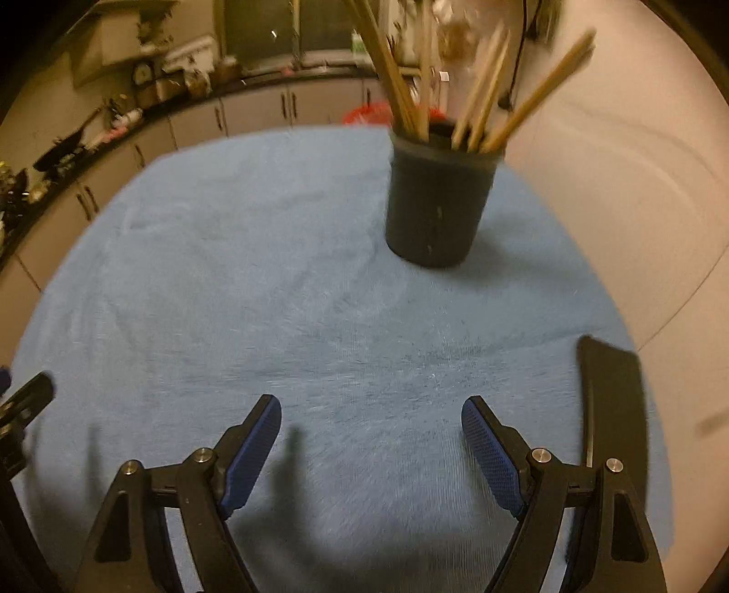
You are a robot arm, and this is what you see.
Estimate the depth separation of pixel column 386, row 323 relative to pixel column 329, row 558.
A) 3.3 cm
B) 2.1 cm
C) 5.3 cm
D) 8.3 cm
D) 8.3 cm
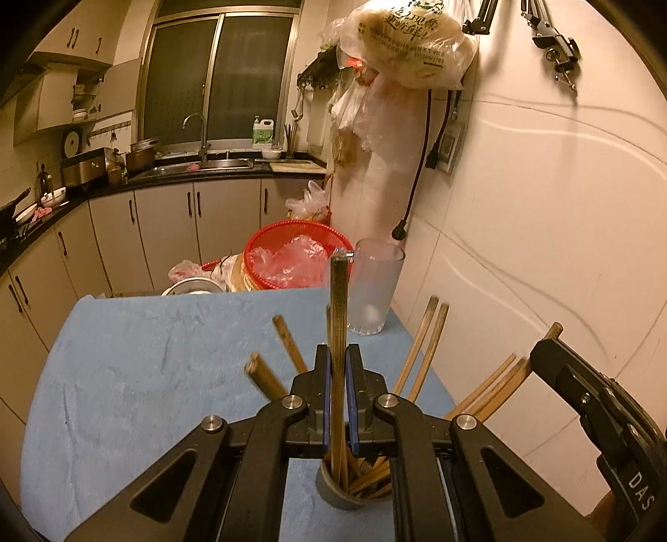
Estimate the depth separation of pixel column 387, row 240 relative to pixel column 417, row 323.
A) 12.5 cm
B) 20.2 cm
A) 12.5 cm
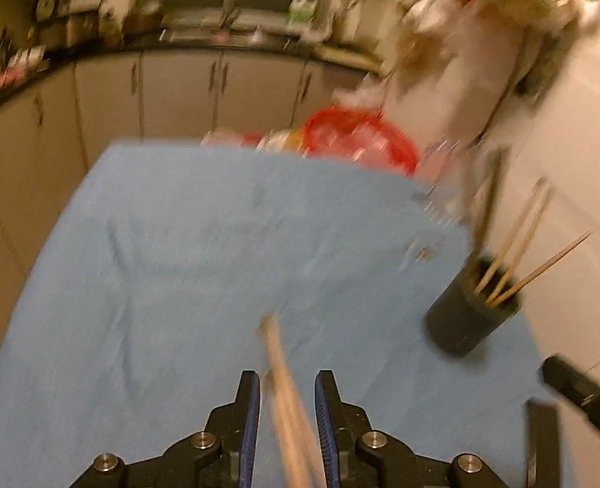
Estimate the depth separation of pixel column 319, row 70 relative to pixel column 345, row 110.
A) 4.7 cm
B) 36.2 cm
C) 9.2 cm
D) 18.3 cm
B) 36.2 cm
